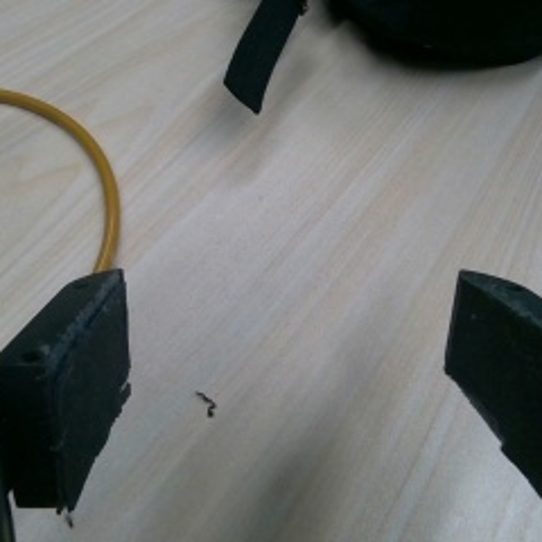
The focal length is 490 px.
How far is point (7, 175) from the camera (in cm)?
18.5
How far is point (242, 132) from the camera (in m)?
0.200
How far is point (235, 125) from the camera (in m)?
0.202
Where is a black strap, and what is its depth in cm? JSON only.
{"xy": [265, 39], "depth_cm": 18.8}
